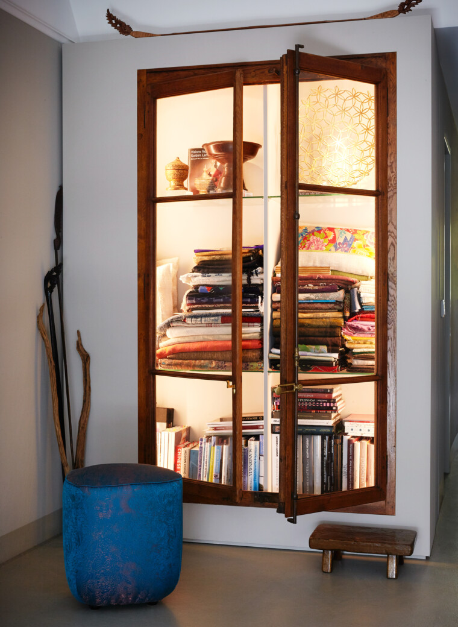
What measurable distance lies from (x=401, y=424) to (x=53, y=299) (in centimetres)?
204

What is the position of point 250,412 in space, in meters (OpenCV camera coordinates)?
(0.12, 0.52, 3.51)

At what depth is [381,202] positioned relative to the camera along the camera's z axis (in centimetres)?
337

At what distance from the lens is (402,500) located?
3.41 m

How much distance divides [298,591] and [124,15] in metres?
3.35

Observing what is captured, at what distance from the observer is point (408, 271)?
11.1ft

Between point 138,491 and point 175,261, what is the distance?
1.26 m

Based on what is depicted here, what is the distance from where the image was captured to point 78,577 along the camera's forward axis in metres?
2.73

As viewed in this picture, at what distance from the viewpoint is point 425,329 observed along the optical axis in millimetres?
3369

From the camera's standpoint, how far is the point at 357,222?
3352 millimetres

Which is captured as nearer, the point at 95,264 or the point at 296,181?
the point at 296,181

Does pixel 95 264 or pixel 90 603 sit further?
pixel 95 264

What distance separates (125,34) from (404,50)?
1.59 meters

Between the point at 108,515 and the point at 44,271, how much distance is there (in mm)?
1548

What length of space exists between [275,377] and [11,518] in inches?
60.8

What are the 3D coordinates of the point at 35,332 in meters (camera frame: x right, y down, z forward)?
(-1.06, 0.10, 3.62)

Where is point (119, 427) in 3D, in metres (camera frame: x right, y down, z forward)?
(-0.61, 0.64, 3.70)

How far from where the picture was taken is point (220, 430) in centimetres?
333

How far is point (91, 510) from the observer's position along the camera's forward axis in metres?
2.73

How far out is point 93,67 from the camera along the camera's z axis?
3.73 meters
